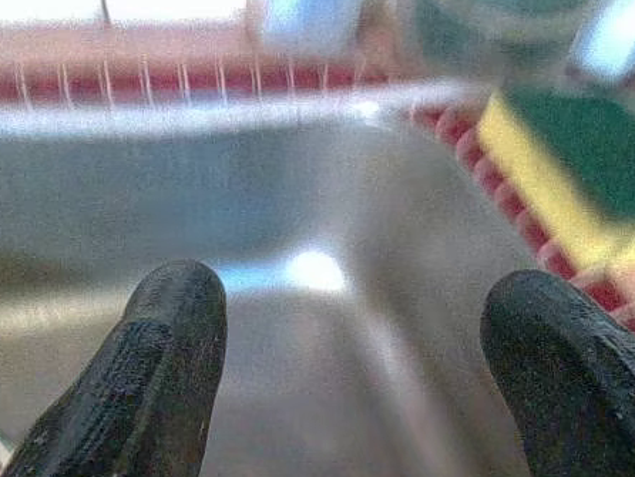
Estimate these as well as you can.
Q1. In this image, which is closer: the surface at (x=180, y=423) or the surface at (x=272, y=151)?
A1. the surface at (x=180, y=423)

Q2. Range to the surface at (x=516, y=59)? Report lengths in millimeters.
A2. about 288 mm

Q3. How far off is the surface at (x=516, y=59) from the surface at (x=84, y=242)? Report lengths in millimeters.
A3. about 259 mm

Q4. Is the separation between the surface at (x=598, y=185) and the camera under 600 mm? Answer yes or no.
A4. yes

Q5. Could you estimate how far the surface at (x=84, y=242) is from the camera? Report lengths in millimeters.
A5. about 338 mm

